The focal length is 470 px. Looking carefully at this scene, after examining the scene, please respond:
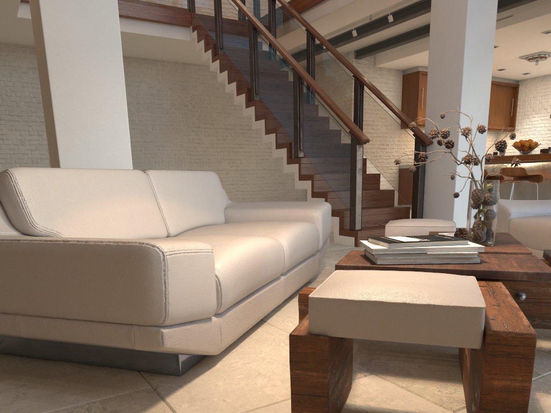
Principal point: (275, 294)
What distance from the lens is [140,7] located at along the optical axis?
22.7 feet

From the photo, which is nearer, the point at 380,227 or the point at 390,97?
the point at 380,227

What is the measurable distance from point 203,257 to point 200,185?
164cm

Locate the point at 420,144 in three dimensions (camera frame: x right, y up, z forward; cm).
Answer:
(155, 160, 501)

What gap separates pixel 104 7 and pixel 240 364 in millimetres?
2455

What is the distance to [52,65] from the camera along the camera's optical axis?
9.12 ft

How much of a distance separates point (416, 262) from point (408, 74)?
30.5 feet

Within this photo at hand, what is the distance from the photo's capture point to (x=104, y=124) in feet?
9.81

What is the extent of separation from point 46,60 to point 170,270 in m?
2.18

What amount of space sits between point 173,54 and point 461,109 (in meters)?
5.66

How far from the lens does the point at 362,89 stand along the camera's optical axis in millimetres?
5684

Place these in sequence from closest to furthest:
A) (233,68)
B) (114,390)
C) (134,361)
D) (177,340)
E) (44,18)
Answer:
1. (177,340)
2. (114,390)
3. (134,361)
4. (44,18)
5. (233,68)

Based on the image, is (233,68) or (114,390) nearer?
(114,390)

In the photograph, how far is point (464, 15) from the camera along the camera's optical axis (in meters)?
4.47

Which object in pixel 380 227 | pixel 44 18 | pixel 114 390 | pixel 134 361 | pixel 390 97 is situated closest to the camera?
pixel 114 390

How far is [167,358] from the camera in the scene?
1.70 m

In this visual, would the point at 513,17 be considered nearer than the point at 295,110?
No

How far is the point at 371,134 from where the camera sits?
5668mm

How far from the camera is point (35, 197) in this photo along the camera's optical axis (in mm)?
1810

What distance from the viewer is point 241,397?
1526 millimetres

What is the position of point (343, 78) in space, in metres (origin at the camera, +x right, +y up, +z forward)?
(0.86, 2.74, 5.95)

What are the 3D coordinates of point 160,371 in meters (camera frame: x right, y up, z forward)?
(-0.42, -0.29, 1.72)

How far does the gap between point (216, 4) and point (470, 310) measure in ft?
23.0
